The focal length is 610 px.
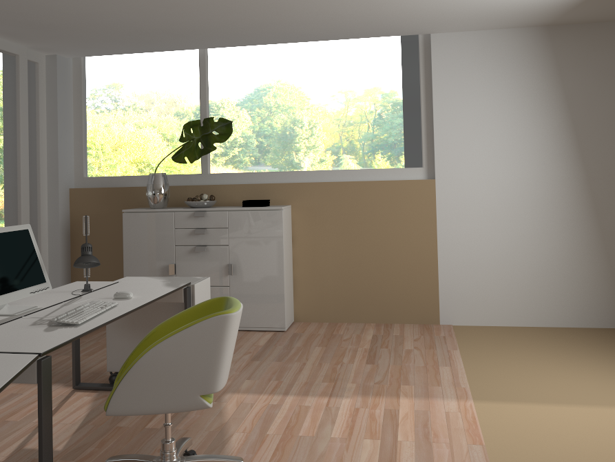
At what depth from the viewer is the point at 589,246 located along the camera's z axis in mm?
5310

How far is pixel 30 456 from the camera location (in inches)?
123

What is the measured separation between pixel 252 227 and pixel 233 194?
55 centimetres

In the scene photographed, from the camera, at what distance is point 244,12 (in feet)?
14.8

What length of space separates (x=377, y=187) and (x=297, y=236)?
2.86 feet

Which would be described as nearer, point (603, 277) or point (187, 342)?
point (187, 342)

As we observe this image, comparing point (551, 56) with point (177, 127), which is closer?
point (551, 56)

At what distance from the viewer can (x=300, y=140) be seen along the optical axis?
5759mm

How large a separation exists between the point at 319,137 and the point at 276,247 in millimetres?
1151

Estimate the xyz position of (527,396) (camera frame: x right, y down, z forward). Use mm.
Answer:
(1321, 983, 3795)

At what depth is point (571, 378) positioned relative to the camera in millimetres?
4102

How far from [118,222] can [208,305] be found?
3.53m

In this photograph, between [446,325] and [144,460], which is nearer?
[144,460]

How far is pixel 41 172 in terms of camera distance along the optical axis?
582 cm

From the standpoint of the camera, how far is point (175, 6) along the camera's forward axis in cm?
429

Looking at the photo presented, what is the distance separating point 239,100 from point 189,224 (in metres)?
1.32

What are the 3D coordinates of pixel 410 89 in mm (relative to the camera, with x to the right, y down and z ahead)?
(962, -1314, 5543)

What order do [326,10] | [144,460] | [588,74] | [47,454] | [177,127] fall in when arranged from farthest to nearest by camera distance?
[177,127], [588,74], [326,10], [144,460], [47,454]

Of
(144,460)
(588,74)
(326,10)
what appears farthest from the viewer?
(588,74)

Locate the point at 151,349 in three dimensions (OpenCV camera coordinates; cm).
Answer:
(-62, 47, 247)

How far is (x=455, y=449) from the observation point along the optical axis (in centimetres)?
310

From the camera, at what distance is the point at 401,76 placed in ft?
18.2

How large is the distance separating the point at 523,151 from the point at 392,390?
8.48 ft
